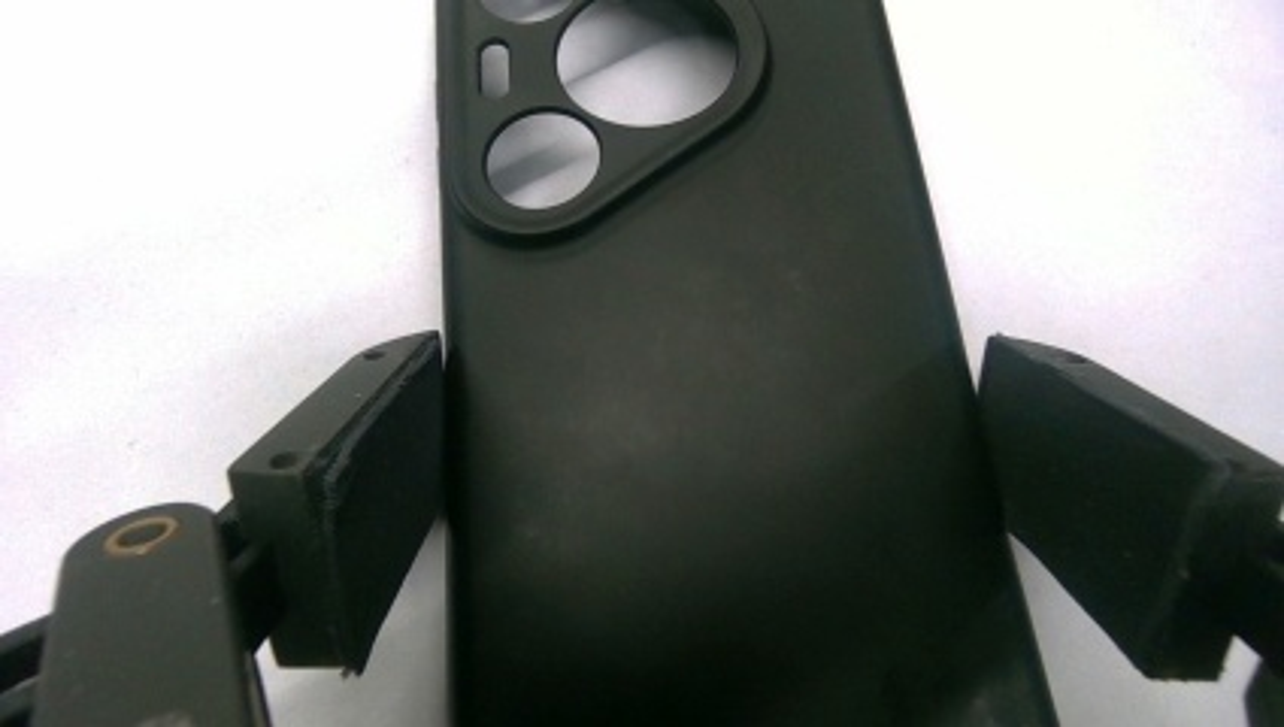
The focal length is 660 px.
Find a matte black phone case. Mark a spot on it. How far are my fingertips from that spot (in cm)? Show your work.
Where the fingertips would meet: at (700, 375), depth ≈ 11.2 cm
Matte black phone case: at (734, 558), depth ≈ 8.2 cm
Ahead = object depth − fingertip depth = 8.2 − 11.2 = -3.0 cm
Right of the fingertips ≈ 0.2 cm
Down from the fingertips ≈ 2.2 cm
Straight-line distance = √(ahead² + right² + down²) = √((-3.0)² + 0.2² + 2.2²) = 3.7 cm
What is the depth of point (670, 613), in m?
0.08
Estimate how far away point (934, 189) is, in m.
0.11
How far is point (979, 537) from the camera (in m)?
0.08
